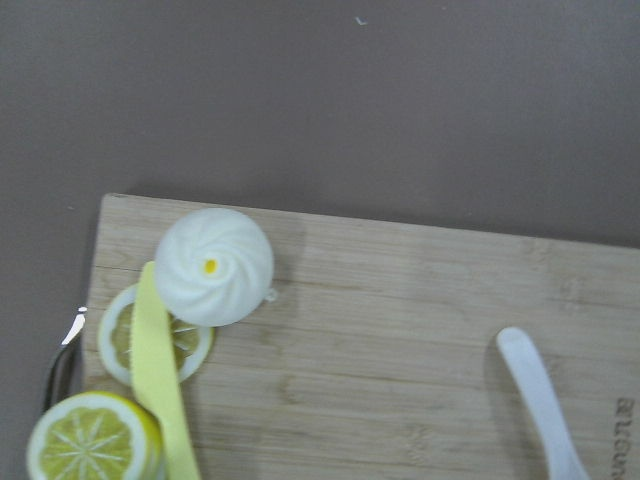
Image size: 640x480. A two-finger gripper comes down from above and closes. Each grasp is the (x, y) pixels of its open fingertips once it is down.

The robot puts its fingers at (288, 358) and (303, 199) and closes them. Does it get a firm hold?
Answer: No

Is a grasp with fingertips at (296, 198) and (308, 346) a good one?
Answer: No

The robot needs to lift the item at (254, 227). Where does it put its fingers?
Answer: [[215, 344], [218, 192]]

